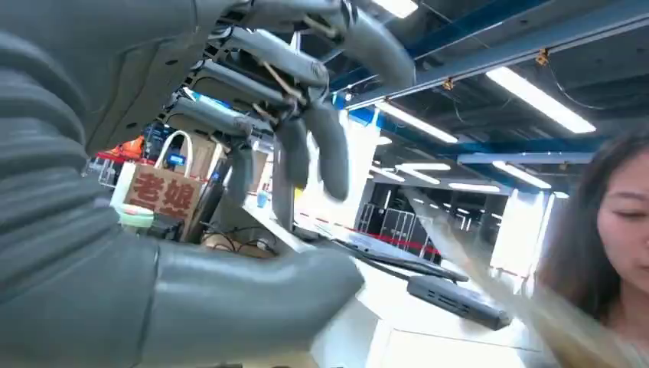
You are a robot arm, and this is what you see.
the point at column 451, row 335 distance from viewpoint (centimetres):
24.2
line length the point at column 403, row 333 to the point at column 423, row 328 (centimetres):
2.0
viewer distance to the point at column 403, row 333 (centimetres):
22.1
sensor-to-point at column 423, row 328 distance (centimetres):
23.1
